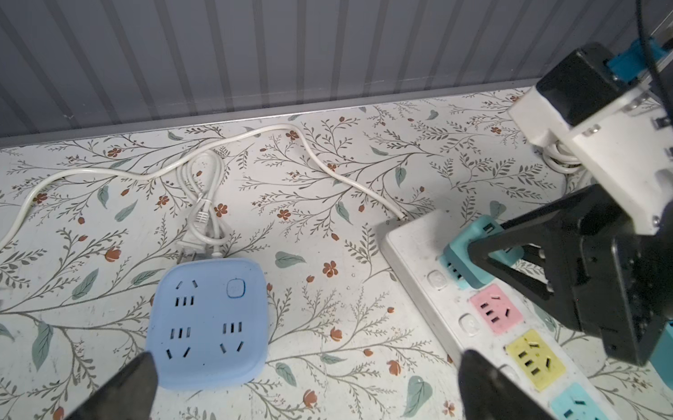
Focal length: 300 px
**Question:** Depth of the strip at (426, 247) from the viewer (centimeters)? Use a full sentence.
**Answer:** Along the camera's viewing axis, the strip at (426, 247) is 31.4 centimeters out.

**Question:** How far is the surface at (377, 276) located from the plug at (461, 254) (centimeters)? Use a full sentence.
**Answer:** As the crow flies, the surface at (377, 276) to the plug at (461, 254) is 8.9 centimeters.

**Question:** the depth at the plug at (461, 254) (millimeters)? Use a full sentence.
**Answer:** The camera sees the plug at (461, 254) at a depth of 266 millimeters.

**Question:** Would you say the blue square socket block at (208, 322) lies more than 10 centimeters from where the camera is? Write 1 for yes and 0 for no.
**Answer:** 1

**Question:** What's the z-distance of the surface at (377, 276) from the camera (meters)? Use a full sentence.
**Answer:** The surface at (377, 276) has a depth from the camera of 0.324 meters.

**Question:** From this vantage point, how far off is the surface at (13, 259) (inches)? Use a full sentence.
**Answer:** The range from the camera to the surface at (13, 259) is 11.2 inches.

